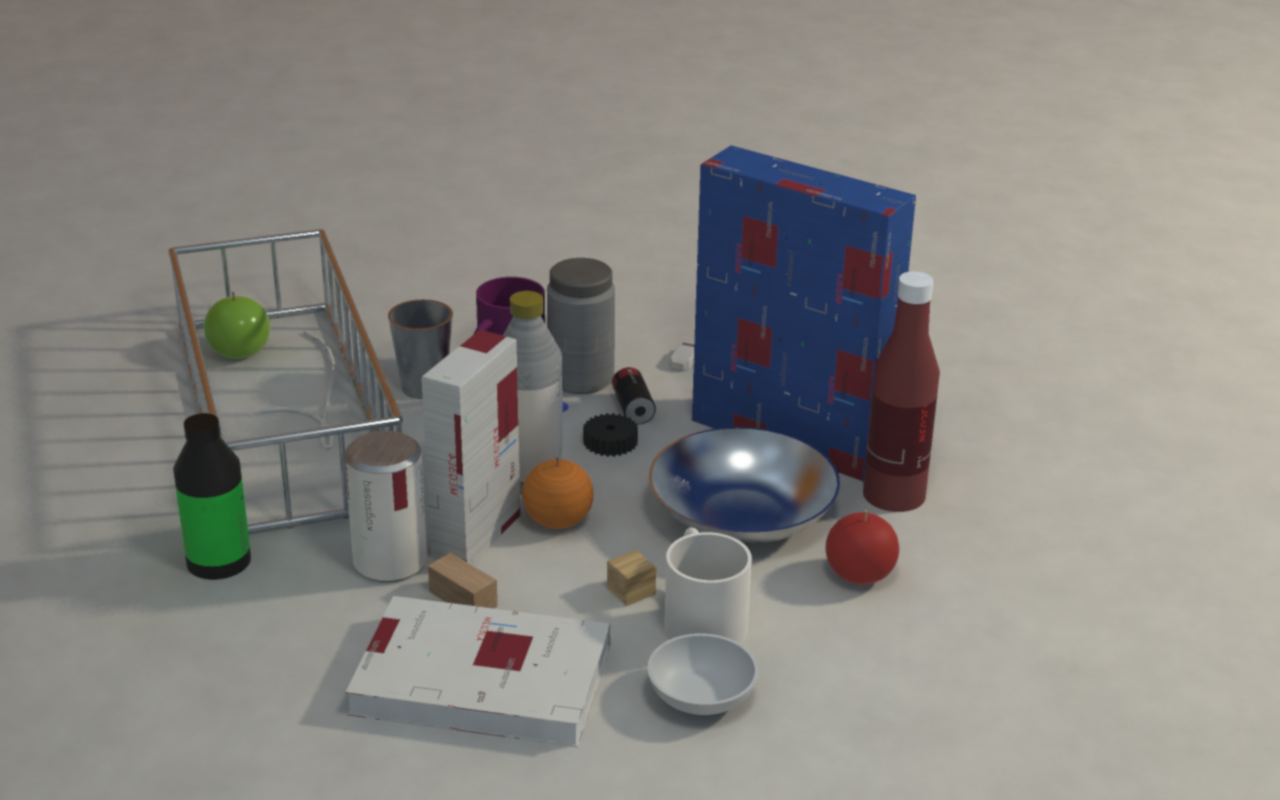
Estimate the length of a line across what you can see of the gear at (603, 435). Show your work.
True span ~ 5.3 cm
Opposite edges: (583, 435), (637, 435)
Span in pixels = 637 - 583 = 54 px
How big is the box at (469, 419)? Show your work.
True span ~ 20.2 cm
Opposite edges: (468, 339), (473, 561)
Span in pixels = sqrt((473 - 468)**2 + (561 - 339)**2) = 222 px
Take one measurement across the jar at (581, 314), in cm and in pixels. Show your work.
True span ~ 13.9 cm
Opposite edges: (581, 258), (581, 393)
Span in pixels = 393 - 258 = 135 px
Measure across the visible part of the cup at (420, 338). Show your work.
True span ~ 10.3 cm
Opposite edges: (420, 299), (420, 398)
Span in pixels = 398 - 299 = 99 px
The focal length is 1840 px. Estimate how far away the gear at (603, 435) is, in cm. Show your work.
Depth = focal length * true span / span in pixels = 1840 * 5.3 / 54 = 180.6 cm
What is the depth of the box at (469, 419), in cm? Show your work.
Depth = focal length * true span / span in pixels = 1840 * 20.2 / 222 = 167.4 cm
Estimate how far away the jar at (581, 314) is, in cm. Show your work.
Depth = focal length * true span / span in pixels = 1840 * 13.9 / 135 = 189.5 cm
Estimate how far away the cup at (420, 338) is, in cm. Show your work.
Depth = focal length * true span / span in pixels = 1840 * 10.3 / 99 = 191.4 cm
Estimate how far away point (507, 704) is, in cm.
145.4
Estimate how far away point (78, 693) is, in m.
1.495
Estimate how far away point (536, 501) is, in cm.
167.2
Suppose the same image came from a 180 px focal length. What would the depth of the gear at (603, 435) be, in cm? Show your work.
Depth = focal length * true span / span in pixels = 180 * 5.3 / 54 = 17.7 cm
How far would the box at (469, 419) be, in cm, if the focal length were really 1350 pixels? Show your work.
Depth = focal length * true span / span in pixels = 1350 * 20.2 / 222 = 122.8 cm
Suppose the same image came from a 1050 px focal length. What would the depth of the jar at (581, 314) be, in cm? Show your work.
Depth = focal length * true span / span in pixels = 1050 * 13.9 / 135 = 108.1 cm
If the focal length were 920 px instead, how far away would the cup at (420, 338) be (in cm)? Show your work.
Depth = focal length * true span / span in pixels = 920 * 10.3 / 99 = 95.7 cm
